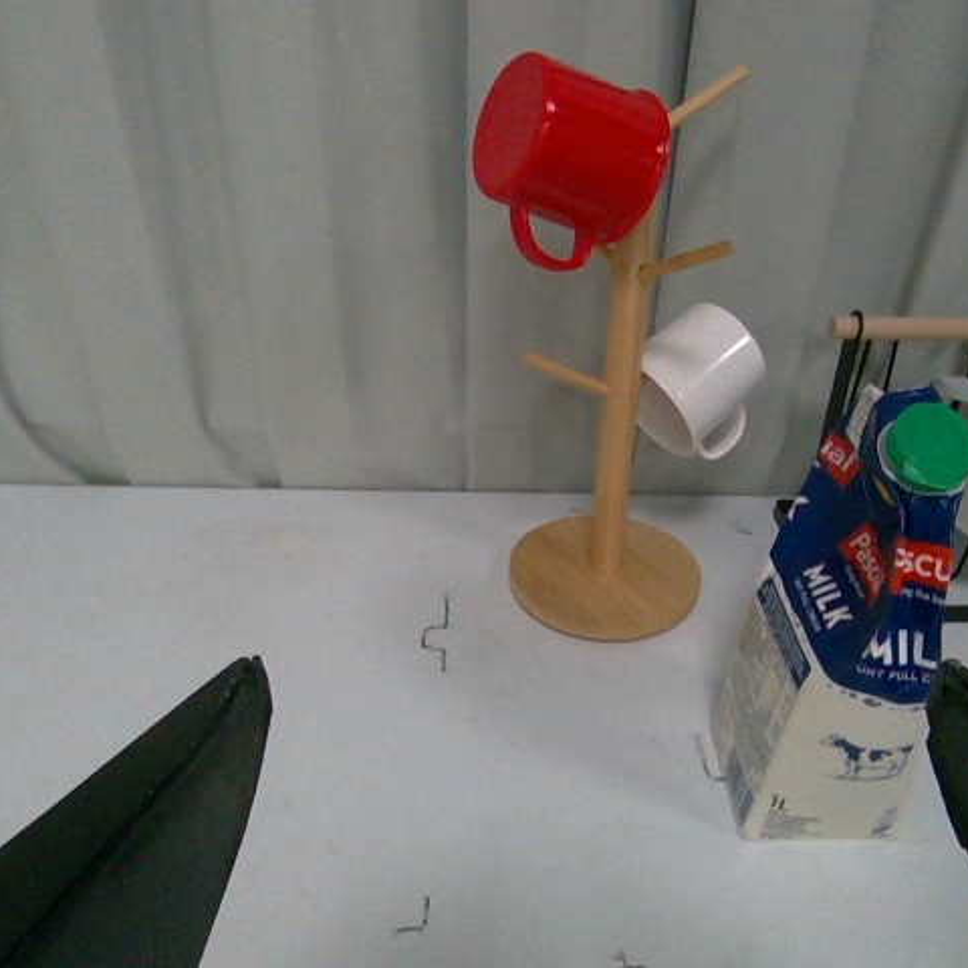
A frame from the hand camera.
Which direction, right or left, in the camera's frame, would you tell someone to slide the gripper so it sits level with the wooden mug tree side to side?
1) left 2) right
2
When adding a border on one side to centre the small white mug @ [704, 364], which side gets the border, left or right?
1) right 2) left
1
Would an on-camera flash light the red mug @ [571, 146] more strongly than the wooden mug tree?
1) yes 2) no
1
If the wooden mug tree were reflected across the gripper in the camera view, which side of the gripper would it end up on, right or left?
1) left 2) right
1
If a crop mistakenly cut the small white mug @ [704, 364] out of the photo, which half was kept, left or right?
1) right 2) left
2
